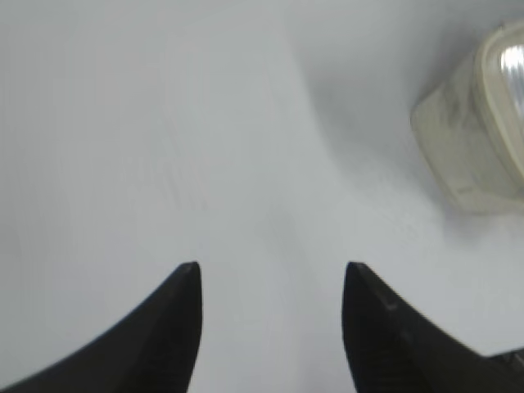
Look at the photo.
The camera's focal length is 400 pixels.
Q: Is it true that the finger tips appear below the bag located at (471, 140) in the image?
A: Yes.
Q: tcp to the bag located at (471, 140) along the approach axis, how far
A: 7.9 inches or so.
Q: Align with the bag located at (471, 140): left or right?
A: From what I can see, right.
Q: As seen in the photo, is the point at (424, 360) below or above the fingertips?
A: The point at (424, 360) appears below the fingertips in the photo.
